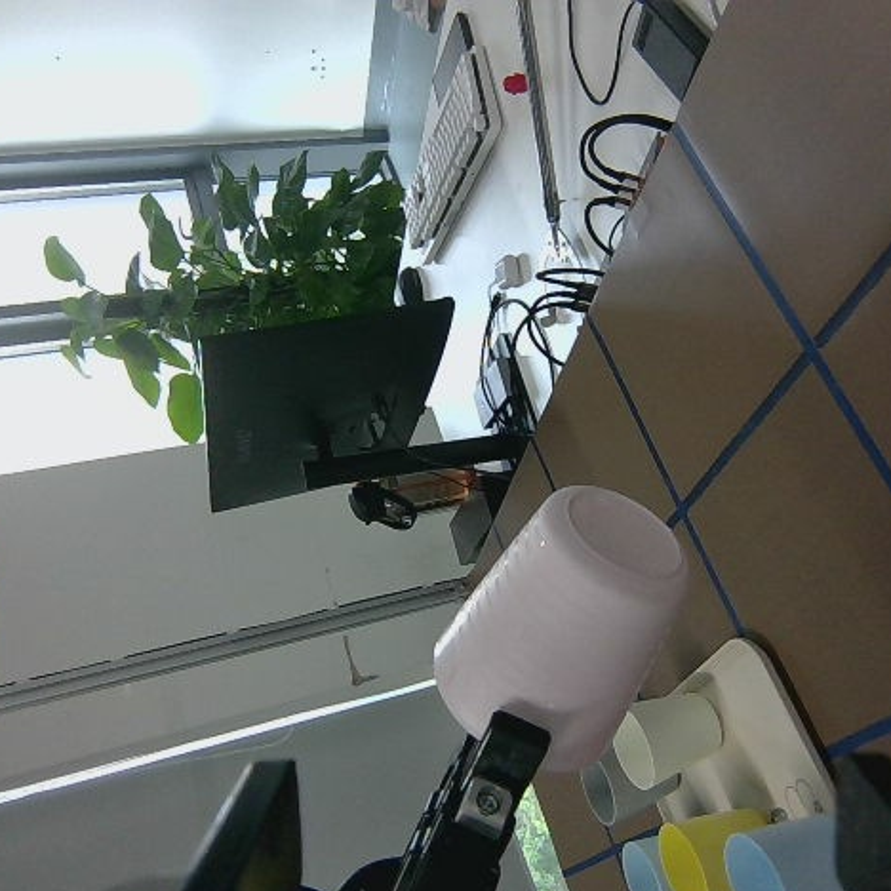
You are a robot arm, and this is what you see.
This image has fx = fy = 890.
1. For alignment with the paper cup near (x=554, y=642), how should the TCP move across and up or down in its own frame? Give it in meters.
0.008 right; 0.022 down
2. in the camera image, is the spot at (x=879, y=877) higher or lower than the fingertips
lower
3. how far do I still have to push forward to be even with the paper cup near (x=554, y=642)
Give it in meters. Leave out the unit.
0.143
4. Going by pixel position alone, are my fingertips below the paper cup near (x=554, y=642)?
yes
